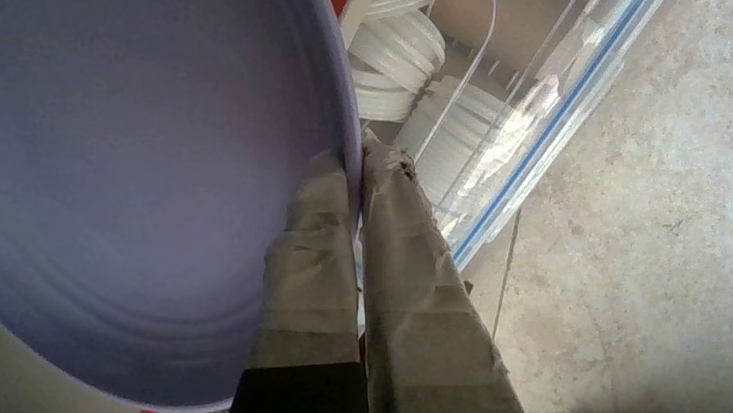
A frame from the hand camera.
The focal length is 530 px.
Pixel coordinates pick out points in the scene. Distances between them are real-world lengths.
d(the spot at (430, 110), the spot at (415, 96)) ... 0.6 inches
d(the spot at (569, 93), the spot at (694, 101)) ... 13.1 inches
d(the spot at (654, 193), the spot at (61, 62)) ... 23.7 inches
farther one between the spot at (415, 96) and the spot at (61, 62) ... The spot at (415, 96)
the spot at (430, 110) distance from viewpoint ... 14.8 inches
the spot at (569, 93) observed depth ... 12.4 inches
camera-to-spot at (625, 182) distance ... 24.2 inches
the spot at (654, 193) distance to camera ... 23.9 inches
